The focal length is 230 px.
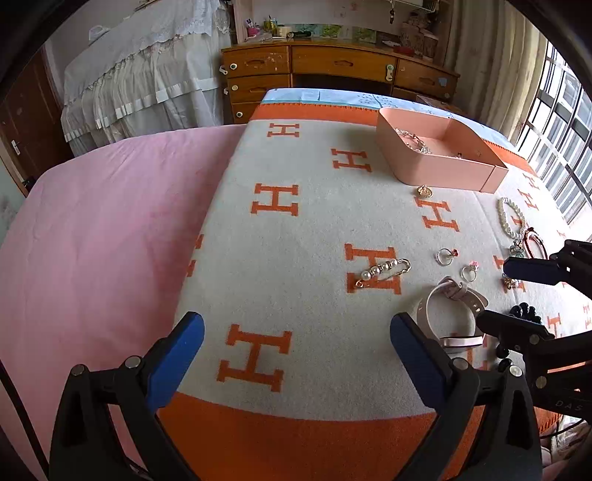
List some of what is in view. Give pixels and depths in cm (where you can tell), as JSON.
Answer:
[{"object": "wooden desk", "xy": [333, 70], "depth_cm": 84.2}, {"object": "pearl pin", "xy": [383, 272], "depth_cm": 17.4}, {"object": "pink bedspread", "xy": [111, 222], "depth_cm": 39.1}, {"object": "watch band", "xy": [452, 307]}]

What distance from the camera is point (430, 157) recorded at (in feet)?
0.654

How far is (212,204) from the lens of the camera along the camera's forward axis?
0.225 m

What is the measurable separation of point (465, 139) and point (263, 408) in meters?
0.434

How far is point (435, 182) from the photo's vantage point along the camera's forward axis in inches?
8.96

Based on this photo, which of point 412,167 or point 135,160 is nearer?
point 412,167

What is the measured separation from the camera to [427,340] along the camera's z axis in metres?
0.077

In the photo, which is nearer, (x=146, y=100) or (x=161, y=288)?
(x=161, y=288)

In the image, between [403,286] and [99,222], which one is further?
[99,222]

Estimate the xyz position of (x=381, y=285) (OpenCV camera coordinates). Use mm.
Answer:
(67, 35, 168)

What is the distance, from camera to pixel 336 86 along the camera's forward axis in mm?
937

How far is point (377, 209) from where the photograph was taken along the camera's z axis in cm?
21.3

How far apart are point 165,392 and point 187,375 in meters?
0.087

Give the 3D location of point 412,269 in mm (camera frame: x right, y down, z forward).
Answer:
(98, 24, 174)

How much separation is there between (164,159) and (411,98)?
109.3 centimetres

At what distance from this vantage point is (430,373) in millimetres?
63

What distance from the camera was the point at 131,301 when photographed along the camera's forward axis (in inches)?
11.44

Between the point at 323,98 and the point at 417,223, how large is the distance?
33.5 cm
